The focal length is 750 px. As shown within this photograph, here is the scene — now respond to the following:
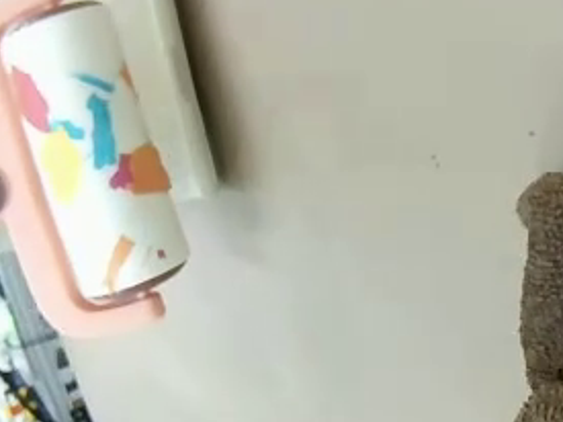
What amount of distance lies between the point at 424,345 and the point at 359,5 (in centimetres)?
10.8

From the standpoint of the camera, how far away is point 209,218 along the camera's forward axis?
1.108 ft

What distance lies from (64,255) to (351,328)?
0.108 meters

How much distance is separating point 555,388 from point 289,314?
0.608 ft

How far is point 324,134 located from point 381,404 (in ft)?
0.334

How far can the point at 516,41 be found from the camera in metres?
0.167

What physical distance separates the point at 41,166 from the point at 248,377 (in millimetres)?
161

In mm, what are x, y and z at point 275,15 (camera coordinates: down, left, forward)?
(-66, 4, 246)

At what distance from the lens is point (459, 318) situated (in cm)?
21.5

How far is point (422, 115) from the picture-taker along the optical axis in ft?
0.664

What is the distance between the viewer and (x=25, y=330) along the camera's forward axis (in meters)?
1.884

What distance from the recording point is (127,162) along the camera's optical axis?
0.835ft

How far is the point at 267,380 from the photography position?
345 mm

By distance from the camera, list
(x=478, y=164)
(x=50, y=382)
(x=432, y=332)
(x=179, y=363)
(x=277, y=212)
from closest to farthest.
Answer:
(x=478, y=164) → (x=432, y=332) → (x=277, y=212) → (x=179, y=363) → (x=50, y=382)

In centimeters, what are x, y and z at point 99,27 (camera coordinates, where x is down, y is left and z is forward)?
(-6.4, 6.4, 25.1)

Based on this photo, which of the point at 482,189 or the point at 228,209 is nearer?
the point at 482,189

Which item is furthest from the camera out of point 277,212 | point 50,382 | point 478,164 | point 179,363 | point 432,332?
point 50,382

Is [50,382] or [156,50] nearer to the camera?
[156,50]

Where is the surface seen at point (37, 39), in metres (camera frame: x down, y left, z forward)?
(-0.058, 0.083, 0.241)

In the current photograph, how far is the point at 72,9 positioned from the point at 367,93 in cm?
10.7

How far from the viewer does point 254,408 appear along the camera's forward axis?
14.60 inches

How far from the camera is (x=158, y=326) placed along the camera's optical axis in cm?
45.3

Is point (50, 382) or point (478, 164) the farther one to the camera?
point (50, 382)
